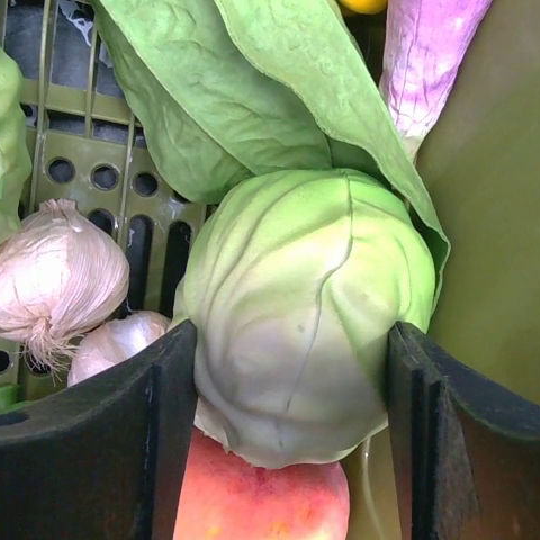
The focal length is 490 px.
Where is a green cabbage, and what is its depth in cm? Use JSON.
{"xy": [309, 270], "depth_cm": 12.7}
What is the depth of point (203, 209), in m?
0.21
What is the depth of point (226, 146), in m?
0.16
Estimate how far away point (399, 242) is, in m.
0.14
